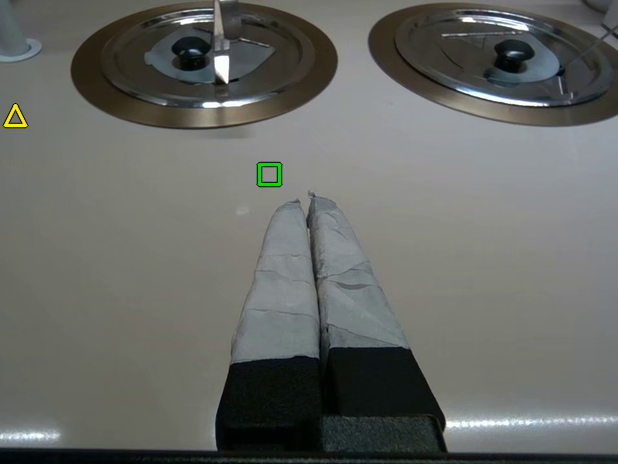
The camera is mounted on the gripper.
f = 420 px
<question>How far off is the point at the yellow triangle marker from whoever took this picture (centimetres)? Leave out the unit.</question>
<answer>39.1</answer>
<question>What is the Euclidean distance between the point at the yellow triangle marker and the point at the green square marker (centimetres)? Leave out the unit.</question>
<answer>26.6</answer>
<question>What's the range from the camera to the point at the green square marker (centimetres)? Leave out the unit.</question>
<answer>36.3</answer>
